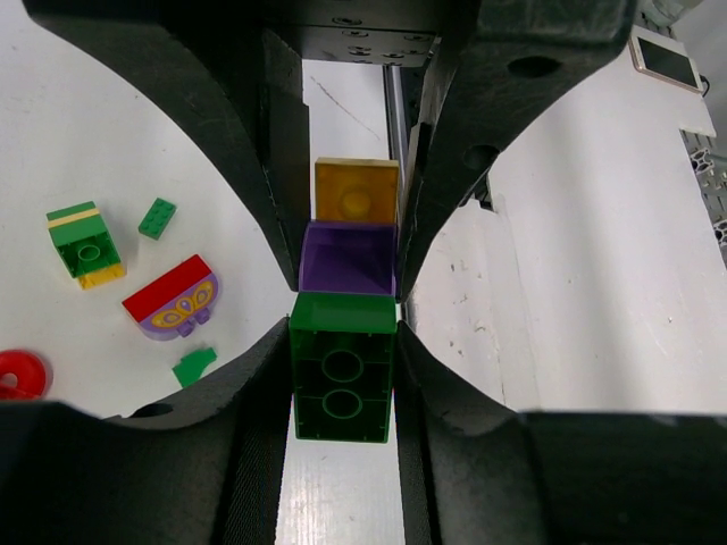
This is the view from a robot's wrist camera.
Operator: Give me the range from the camera to the surface at 667,55.
Robot: The camera is 29.8 in from the surface at 667,55.
Operator: How far is it from the surface at 22,270 over to the surface at 684,302?
Robot: About 28.4 in, straight-line.
Operator: Let me check the distance from the surface at 315,51 to the surface at 59,30.
Robot: Best guess: 3.2 in.
Operator: what is distance of the surface at 22,270 to the camera
Robot: I'd say 12.7 in.
Operator: what depth is the surface at 684,302 at
Robot: About 22.8 in from the camera.
